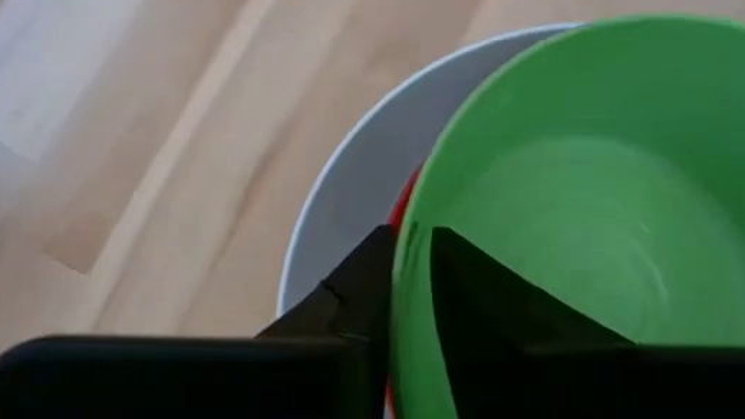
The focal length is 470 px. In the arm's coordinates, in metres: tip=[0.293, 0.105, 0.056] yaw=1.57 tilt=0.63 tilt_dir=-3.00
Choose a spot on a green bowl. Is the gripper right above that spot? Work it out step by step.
Green bowl: at (620, 204)
Spot straight below the gripper: (410, 246)
Error right in the image ≈ 0.055 m
Error up in the image ≈ 0.012 m
Image right, in the arm's axes = (cos(yaw), sin(yaw)) = (cos(1.57), sin(1.57)) = (0.001, 1.000)
Image up, in the arm's axes = (-sin(yaw), cos(yaw)) = (-1.000, 0.001)
Move = error right × image right + error up × image up = 0.055 × (0.001, 1.000) + 0.012 × (-1.000, 0.001) = (-0.012, 0.055) m
Goal = tip + move = (0.293, 0.105) + (-0.012, 0.055) = (0.281, 0.160) m
Length of the move = √((-0.012)² + 0.055²) = 0.056 m
Lined up (within 0.02 m)? 0.056 ≥ 0.02, so no
